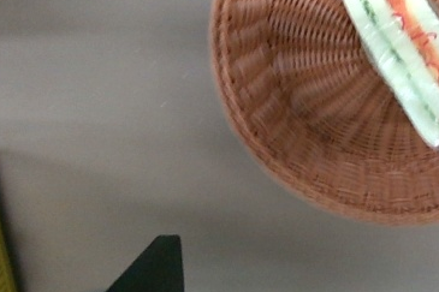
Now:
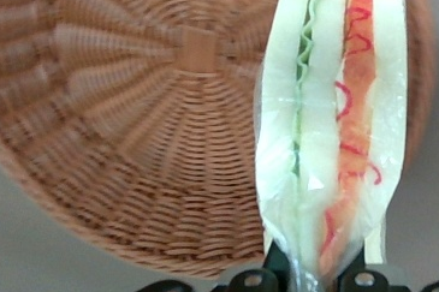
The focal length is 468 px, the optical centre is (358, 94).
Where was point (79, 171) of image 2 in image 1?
[325, 166]
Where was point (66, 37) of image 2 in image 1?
[287, 66]
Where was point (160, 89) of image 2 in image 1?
[371, 85]
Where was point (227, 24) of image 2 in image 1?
hidden
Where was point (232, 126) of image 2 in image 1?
hidden
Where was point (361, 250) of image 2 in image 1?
on the gripper
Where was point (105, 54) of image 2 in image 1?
[321, 70]
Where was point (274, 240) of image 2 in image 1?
on the gripper
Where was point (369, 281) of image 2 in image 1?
on the gripper
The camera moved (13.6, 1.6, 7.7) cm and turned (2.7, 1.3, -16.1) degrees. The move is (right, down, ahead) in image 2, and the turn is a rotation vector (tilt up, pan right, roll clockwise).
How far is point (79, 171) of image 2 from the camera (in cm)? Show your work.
Same point in image 1: (325, 166)
Lens distortion: small
Without the rotation = (325, 166) rotated by (-2.7, -1.3, 16.1) degrees = (292, 175)
Parallax in x = 292 - 79 = 213 px
Pixels from centre = 292 - 358 = -66 px
Depth = (focal length × move right - pixels from centre × move ahead) / parallax = (468 × 13.6 - (-66) × 7.7) / 213 = (6364.8 - (-508.2)) / 213 = 6873 / 213 = 32.3 cm
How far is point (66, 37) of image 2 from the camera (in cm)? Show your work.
Same point in image 1: (287, 66)
Lens distortion: small
Without the rotation = (287, 66) rotated by (-2.7, -1.3, 16.1) degrees = (284, 68)
Parallax in x = 284 - 66 = 218 px
Pixels from centre = 284 - 358 = -74 px
Depth = (focal length × move right - pixels from centre × move ahead) / parallax = (468 × 13.6 - (-74) × 7.7) / 218 = (6364.8 - (-569.8)) / 218 = 6934.6 / 218 = 31.8 cm
